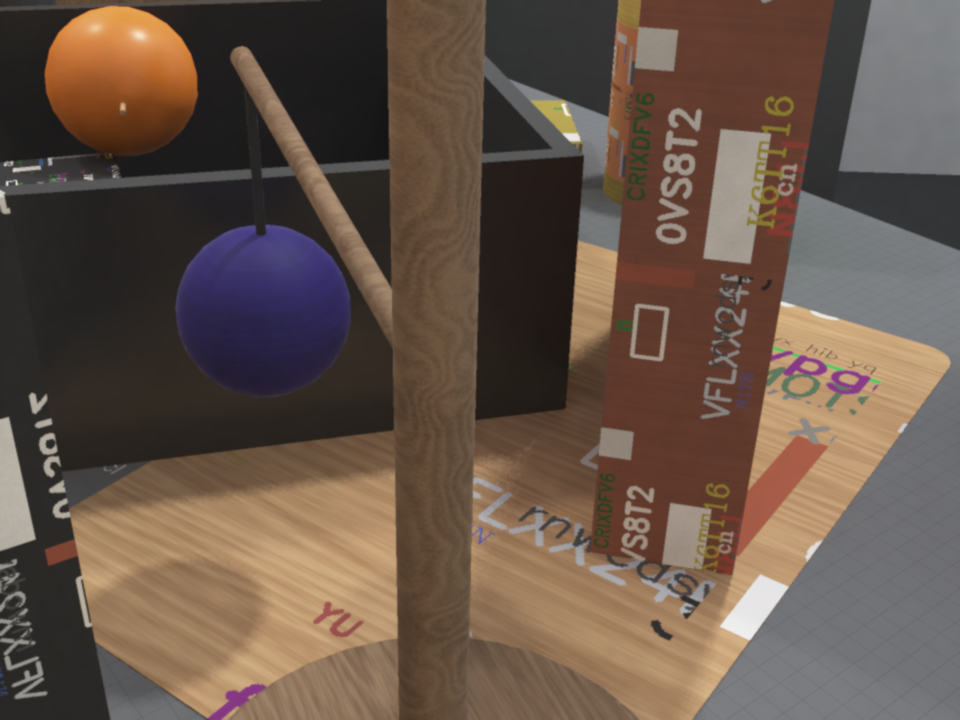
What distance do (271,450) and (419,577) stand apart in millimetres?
237

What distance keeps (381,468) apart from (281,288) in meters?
0.139

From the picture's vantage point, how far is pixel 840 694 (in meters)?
0.365

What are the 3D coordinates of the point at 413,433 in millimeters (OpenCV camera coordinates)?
(-14, 15, 232)

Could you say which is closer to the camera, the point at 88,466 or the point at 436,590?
the point at 436,590

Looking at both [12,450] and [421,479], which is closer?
[12,450]

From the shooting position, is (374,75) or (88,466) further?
(374,75)

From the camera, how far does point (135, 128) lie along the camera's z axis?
1.775 ft

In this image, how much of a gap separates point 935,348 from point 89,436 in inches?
15.95

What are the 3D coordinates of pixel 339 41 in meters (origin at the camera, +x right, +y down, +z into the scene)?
(-0.086, -0.196, 0.692)

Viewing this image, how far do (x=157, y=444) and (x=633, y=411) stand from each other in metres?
0.202

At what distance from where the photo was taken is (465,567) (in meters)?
0.254

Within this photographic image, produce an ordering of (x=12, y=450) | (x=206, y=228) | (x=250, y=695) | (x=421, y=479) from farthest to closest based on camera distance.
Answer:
(x=206, y=228), (x=250, y=695), (x=421, y=479), (x=12, y=450)

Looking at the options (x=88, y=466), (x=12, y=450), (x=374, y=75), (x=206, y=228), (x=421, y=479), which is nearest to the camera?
(x=12, y=450)

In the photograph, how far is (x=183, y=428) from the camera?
1.521 ft

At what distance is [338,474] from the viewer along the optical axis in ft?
1.516

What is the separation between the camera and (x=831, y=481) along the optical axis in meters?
0.466

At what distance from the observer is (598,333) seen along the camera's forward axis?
57.3 centimetres

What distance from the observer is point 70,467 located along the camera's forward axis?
45.9 cm

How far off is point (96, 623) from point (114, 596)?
14 millimetres

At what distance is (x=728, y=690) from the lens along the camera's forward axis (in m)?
0.366

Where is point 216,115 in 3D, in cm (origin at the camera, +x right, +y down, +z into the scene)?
(-16.3, -15.1, 69.4)

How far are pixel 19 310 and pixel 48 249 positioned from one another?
0.254 meters
